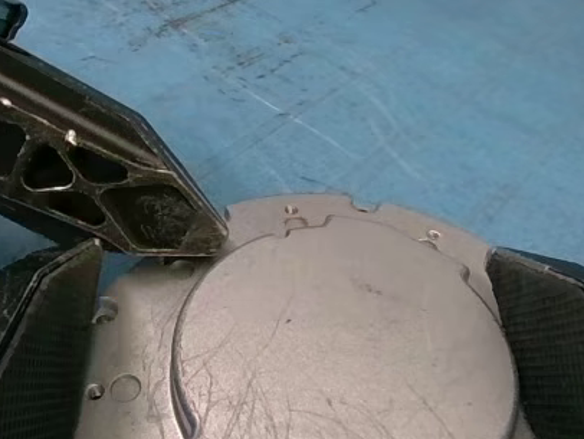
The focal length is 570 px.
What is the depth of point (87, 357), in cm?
9.1
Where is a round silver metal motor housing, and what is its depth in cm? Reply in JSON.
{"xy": [305, 387], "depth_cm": 8.1}
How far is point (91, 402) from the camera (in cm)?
8.7
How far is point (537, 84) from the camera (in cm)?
23.8
